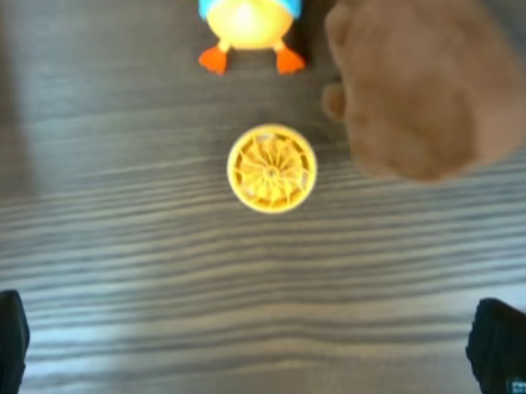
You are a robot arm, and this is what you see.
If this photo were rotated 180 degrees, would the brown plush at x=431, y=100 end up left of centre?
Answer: yes
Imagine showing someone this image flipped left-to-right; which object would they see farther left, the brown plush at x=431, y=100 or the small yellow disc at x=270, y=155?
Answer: the brown plush
